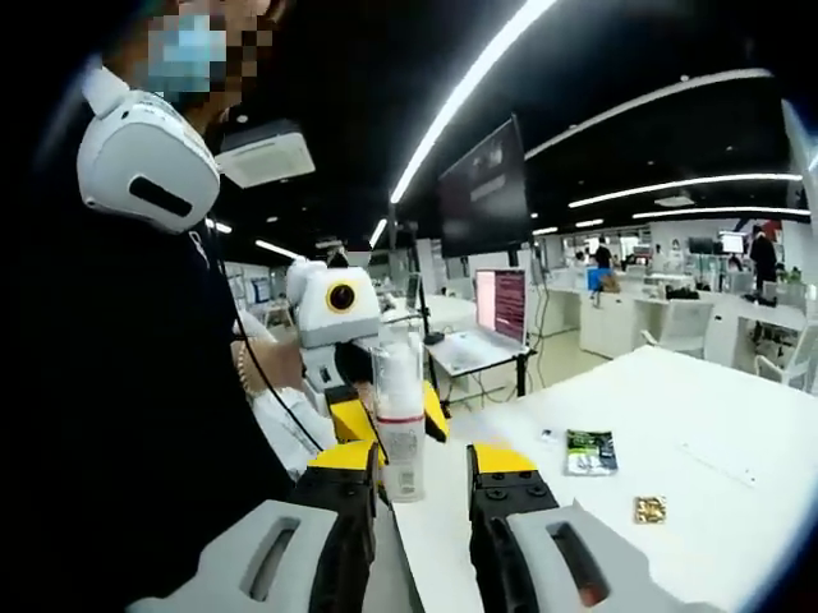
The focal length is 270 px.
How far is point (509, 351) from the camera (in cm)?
80.5
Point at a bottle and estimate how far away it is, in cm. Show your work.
Pixel: (399, 356)
Endpoints: (375, 416), (423, 414)
Apparent size = √((423 - 375)² + (416 - 414)²) = 48 px
Real size ≈ 2.6 cm
Depth = focal length × real size / apparent size = 270 × 2.6 / 48 = 14.6 cm
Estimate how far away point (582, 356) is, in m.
2.77
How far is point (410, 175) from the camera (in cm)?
357.2
